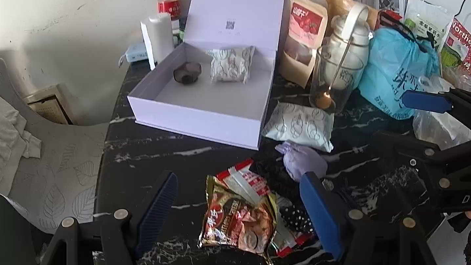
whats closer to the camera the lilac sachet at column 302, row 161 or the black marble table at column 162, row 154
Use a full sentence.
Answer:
Of the lilac sachet at column 302, row 161 and the black marble table at column 162, row 154, the one in front from the camera's view is the lilac sachet.
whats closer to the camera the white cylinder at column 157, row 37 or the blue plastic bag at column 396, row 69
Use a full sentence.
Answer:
Of the white cylinder at column 157, row 37 and the blue plastic bag at column 396, row 69, the one in front from the camera's view is the blue plastic bag.
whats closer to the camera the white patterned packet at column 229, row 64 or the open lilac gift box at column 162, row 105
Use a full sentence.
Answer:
Of the white patterned packet at column 229, row 64 and the open lilac gift box at column 162, row 105, the one in front from the camera's view is the open lilac gift box.
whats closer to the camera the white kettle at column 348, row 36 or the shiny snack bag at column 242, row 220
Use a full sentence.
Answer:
Of the white kettle at column 348, row 36 and the shiny snack bag at column 242, row 220, the one in front from the camera's view is the shiny snack bag.
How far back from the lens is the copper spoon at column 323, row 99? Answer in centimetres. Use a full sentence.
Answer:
In camera coordinates, the copper spoon at column 323, row 99 has a depth of 34.2 cm.
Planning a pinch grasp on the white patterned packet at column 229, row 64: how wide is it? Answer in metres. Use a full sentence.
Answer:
The white patterned packet at column 229, row 64 measures 0.082 m across.
